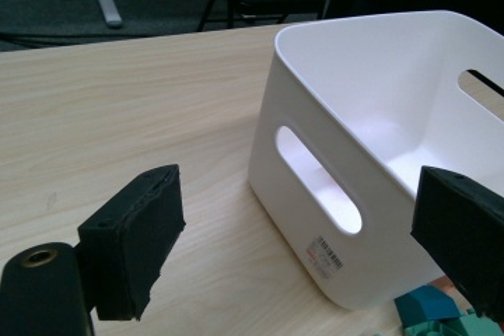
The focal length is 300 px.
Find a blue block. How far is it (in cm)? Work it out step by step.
Pixel: (424, 304)
Opposite edges: (398, 309), (451, 299)
Apparent span = sqrt((451 - 398)^2 + (309 - 299)^2) = 54 px
True span: about 4.2 cm
Depth = focal length * true span / apparent span = 300 * 4.2 / 54 = 23.3 cm
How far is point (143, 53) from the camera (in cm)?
39.0
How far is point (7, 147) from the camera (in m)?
0.27
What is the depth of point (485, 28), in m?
0.30
